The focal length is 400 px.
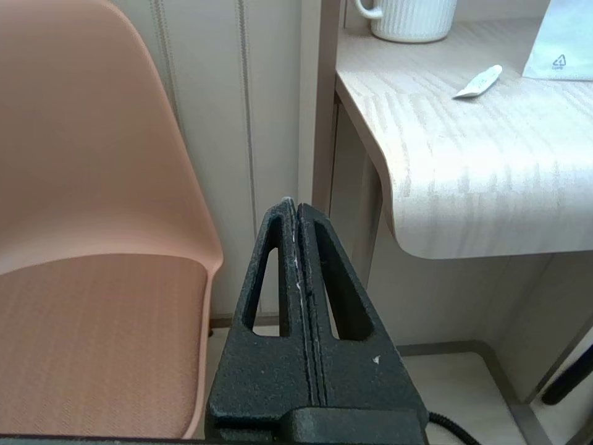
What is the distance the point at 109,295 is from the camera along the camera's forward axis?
52.9 centimetres

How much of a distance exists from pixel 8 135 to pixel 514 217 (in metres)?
0.569

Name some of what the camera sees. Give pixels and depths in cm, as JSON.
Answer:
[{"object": "table", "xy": [482, 167], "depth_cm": 24.3}]

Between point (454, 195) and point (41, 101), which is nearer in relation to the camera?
point (454, 195)

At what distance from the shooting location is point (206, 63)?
21.59 inches

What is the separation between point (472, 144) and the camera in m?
0.275

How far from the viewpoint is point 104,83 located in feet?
1.545

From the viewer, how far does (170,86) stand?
0.566 m

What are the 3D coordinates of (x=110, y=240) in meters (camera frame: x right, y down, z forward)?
(-0.283, 0.027, 0.586)

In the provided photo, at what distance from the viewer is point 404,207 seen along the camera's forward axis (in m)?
0.233

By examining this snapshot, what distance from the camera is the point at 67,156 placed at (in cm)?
51.6

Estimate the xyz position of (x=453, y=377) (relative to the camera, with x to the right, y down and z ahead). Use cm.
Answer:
(34.6, 34.4, 91.4)

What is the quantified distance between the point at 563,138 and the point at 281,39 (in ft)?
1.223

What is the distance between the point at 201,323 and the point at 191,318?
0.048 ft

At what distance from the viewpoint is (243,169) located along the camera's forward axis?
0.661 meters

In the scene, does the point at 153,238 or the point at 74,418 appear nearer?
the point at 74,418

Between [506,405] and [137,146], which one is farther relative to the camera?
[506,405]

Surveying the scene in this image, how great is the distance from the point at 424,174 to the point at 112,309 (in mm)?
443
